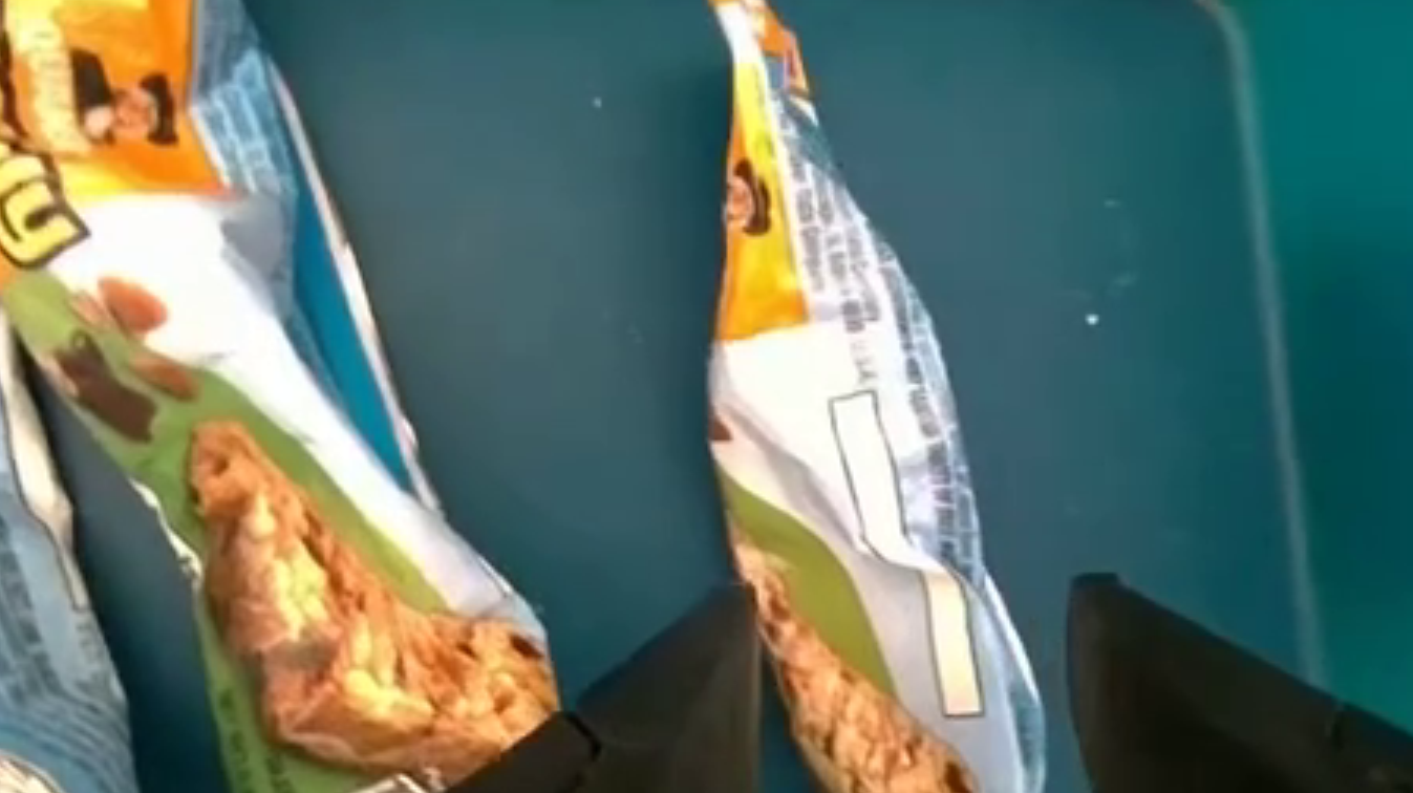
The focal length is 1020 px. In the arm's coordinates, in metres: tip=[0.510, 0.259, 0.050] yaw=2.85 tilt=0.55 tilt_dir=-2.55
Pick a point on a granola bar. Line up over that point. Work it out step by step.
Granola bar: pixel (851, 536)
Spot straight below the gripper: (853, 598)
Gap right in the image ≈ -0.001 m
Gap up in the image ≈ 0.007 m
Image right, in the arm's axes = (cos(yaw), sin(yaw)) = (cos(2.85), sin(2.85)) = (-0.958, 0.287)
Image up, in the arm's axes = (-sin(yaw), cos(yaw)) = (-0.287, -0.958)
Move = gap right × image right + gap up × image up = -0.001 × (-0.958, 0.287) + 0.007 × (-0.287, -0.958) = (-0.001, -0.007) m
New position = tip + move = (0.510, 0.259) + (-0.001, -0.007) = (0.509, 0.252) m
Length of the move = √((-0.001)² + (-0.007)²) = 0.007 m
Lined up already (within 0.02 m)? 0.007 < 0.02, so yes
